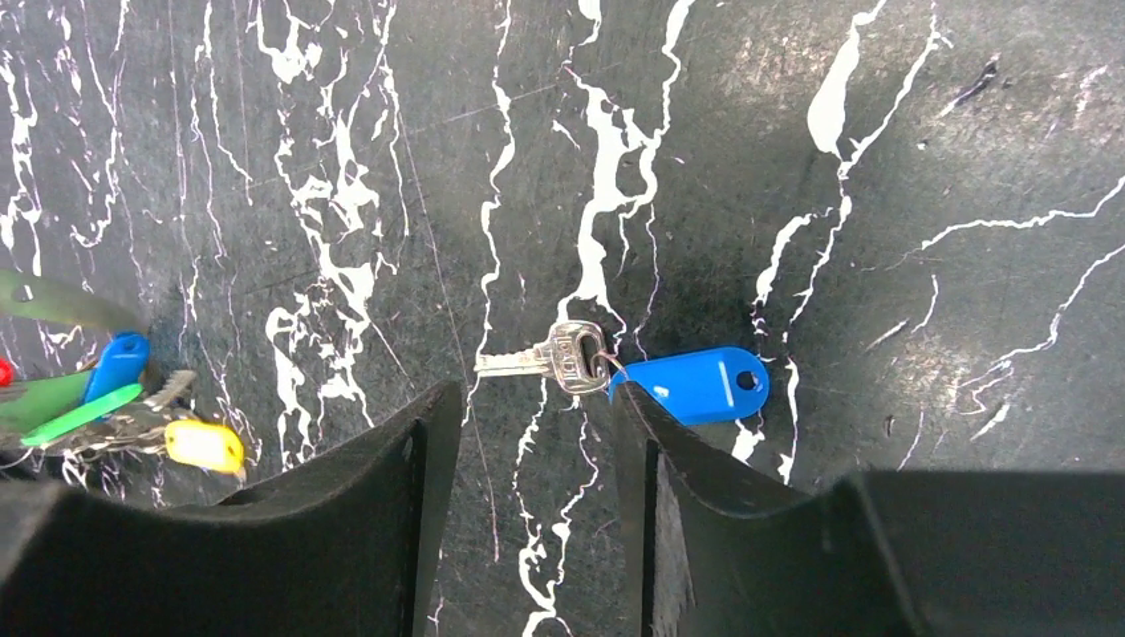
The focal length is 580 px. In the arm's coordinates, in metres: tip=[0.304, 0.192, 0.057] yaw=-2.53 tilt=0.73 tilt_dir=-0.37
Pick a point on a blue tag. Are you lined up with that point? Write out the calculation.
Blue tag: pixel (122, 361)
Going straight down, the gripper lands at: (593, 347)
Error right in the picture ≈ -0.251 m
Error up in the picture ≈ -0.039 m
Picture right, in the arm's axes = (cos(yaw), sin(yaw)) = (cos(-2.53), sin(-2.53)) = (-0.819, -0.574)
Picture up, in the arm's axes = (-sin(yaw), cos(yaw)) = (0.574, -0.819)
Move = error right × picture right + error up × picture up = -0.251 × (-0.819, -0.574) + (-0.039) × (0.574, -0.819) = (0.183, 0.176) m
Goal = tip + move = (0.304, 0.192) + (0.183, 0.176) = (0.487, 0.368) m
Distance to move = √(0.183² + 0.176²) = 0.254 m
Lined up (within 0.02 m)? 0.254 ≥ 0.02, so no
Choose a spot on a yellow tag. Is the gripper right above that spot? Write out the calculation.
Yellow tag: pixel (204, 445)
Going straight down, the gripper lands at: (593, 347)
Error right in the picture ≈ -0.214 m
Error up in the picture ≈ -0.083 m
Picture right, in the arm's axes = (cos(yaw), sin(yaw)) = (cos(-2.53), sin(-2.53)) = (-0.819, -0.574)
Picture up, in the arm's axes = (-sin(yaw), cos(yaw)) = (0.574, -0.819)
Move = error right × picture right + error up × picture up = -0.214 × (-0.819, -0.574) + (-0.083) × (0.574, -0.819) = (0.128, 0.191) m
Goal = tip + move = (0.304, 0.192) + (0.128, 0.191) = (0.432, 0.383) m
Distance to move = √(0.128² + 0.191²) = 0.230 m
Lined up (within 0.02 m)? 0.230 ≥ 0.02, so no
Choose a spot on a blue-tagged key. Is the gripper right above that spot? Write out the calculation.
Blue-tagged key: pixel (709, 384)
Going straight down, the gripper lands at: (593, 347)
Error right in the picture ≈ 0.037 m
Error up in the picture ≈ -0.005 m
Picture right, in the arm's axes = (cos(yaw), sin(yaw)) = (cos(-2.53), sin(-2.53)) = (-0.819, -0.574)
Picture up, in the arm's axes = (-sin(yaw), cos(yaw)) = (0.574, -0.819)
Move = error right × picture right + error up × picture up = 0.037 × (-0.819, -0.574) + (-0.005) × (0.574, -0.819) = (-0.033, -0.017) m
Goal = tip + move = (0.304, 0.192) + (-0.033, -0.017) = (0.271, 0.175) m
Distance to move = √((-0.033)² + (-0.017)²) = 0.037 m
Lined up (within 0.02 m)? 0.037 ≥ 0.02, so no
